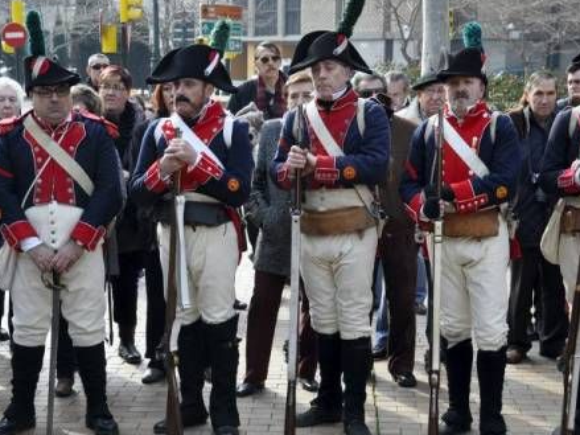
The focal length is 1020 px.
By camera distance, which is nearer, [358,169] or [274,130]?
[358,169]

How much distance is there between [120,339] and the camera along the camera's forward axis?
7582 mm

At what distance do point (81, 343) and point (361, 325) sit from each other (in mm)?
1603

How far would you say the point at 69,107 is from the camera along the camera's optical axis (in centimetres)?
590

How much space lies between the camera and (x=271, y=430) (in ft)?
19.6

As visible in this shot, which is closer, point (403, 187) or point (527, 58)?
point (403, 187)

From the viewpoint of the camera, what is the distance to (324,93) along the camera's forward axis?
225 inches

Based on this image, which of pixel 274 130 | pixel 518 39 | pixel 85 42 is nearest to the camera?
pixel 274 130

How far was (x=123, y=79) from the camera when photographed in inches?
286

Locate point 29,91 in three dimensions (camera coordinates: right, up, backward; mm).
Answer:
(-1486, 717, -5867)

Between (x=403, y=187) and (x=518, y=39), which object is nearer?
(x=403, y=187)

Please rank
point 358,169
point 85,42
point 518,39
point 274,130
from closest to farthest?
point 358,169 → point 274,130 → point 518,39 → point 85,42

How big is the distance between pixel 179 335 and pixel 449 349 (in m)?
1.56

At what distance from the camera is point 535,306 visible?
320 inches

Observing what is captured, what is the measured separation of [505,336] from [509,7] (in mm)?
32254

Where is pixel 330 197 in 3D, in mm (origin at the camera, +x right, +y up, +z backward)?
(229, 111, -5712)

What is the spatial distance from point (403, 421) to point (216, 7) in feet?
51.3

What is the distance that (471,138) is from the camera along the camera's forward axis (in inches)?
222

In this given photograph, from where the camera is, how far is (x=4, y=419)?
19.4 feet

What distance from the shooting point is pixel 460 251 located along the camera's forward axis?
5.62 m

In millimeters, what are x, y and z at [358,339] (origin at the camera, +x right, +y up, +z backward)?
(389, -688, -5785)

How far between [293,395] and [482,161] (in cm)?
167

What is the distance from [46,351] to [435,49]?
464 inches
